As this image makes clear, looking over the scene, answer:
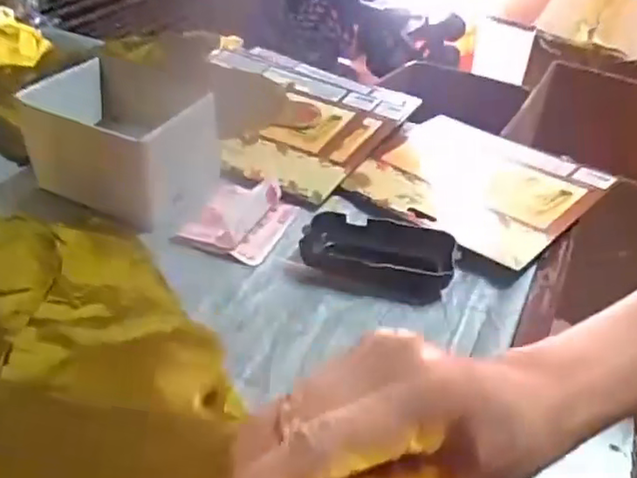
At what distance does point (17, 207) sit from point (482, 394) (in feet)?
1.38

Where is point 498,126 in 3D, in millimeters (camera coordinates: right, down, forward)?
(445, -279, 1555)

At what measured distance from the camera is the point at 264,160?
560 millimetres

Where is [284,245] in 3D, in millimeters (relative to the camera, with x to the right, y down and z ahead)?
(-25, 5, 490)

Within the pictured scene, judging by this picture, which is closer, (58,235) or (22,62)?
(58,235)

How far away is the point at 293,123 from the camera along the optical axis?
60.0 centimetres

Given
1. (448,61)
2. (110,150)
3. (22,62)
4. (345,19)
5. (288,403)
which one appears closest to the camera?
(288,403)

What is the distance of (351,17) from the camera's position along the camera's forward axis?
1.38 m

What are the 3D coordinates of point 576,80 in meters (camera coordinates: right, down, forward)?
(0.529, -0.325, 1.282)

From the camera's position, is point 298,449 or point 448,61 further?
point 448,61

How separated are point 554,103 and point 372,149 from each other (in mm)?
907

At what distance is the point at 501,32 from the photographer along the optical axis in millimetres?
2166

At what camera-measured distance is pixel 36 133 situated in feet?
1.66

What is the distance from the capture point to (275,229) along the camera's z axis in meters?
0.51

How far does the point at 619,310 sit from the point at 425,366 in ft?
0.52

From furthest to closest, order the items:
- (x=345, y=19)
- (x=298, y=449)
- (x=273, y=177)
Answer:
(x=345, y=19), (x=273, y=177), (x=298, y=449)

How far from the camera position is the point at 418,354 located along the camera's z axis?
231mm

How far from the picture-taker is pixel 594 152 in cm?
144.3

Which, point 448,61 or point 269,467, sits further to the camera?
point 448,61

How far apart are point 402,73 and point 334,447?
1.27 metres

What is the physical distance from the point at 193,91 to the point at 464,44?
1.61 metres

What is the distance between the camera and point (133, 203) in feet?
1.71

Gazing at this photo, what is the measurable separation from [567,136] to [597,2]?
20.17 inches
